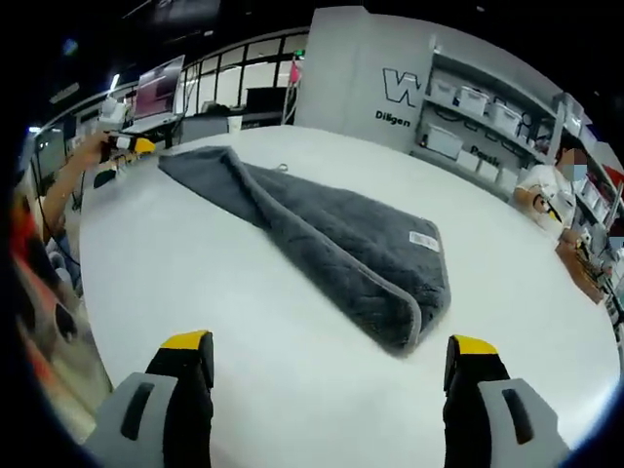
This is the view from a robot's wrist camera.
Say which is nearer to the lens: the spot at pixel [320, 269] or the spot at pixel [294, 317]. Tell me briefly. Should be the spot at pixel [294, 317].
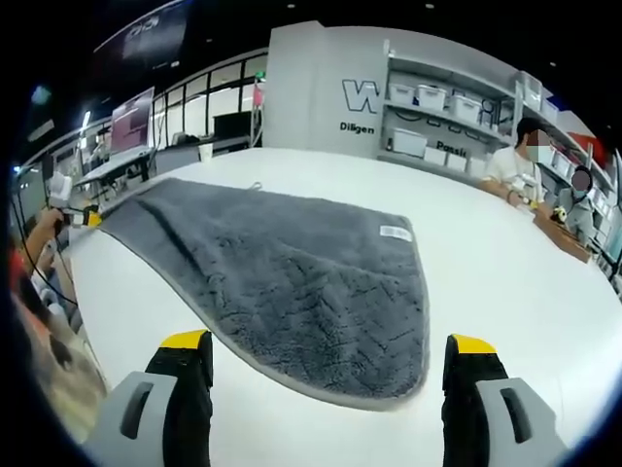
Say which is nearer to the lens: the spot at pixel [184, 110] or the spot at pixel [265, 94]. Tell me briefly. Should be the spot at pixel [265, 94].
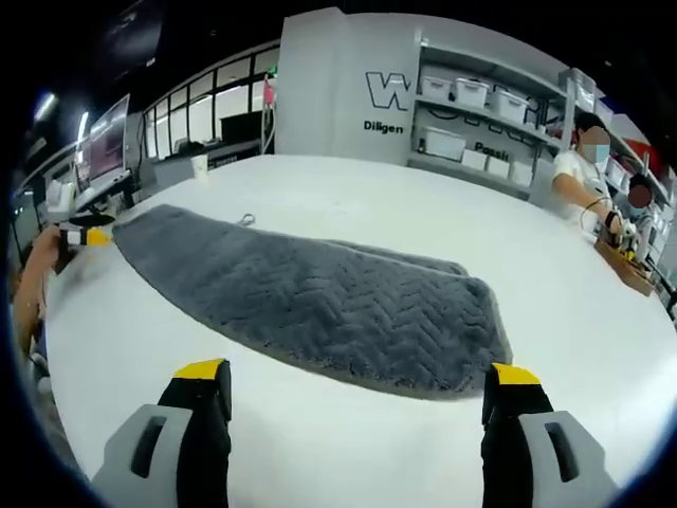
Say which is nearer to the lens: the spot at pixel [274, 391] or the spot at pixel [532, 179]. Tell me briefly. Should be the spot at pixel [274, 391].
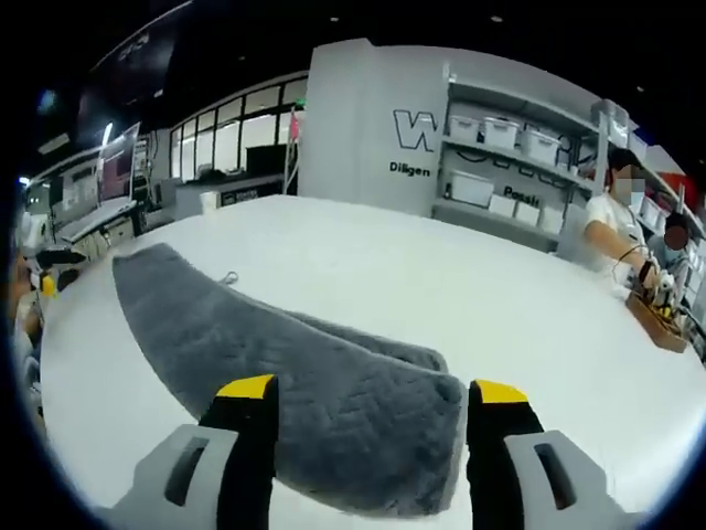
Say which is nearer to the lens: the spot at pixel [173, 320] or the spot at pixel [365, 434]. Tell me briefly. Should be the spot at pixel [365, 434].
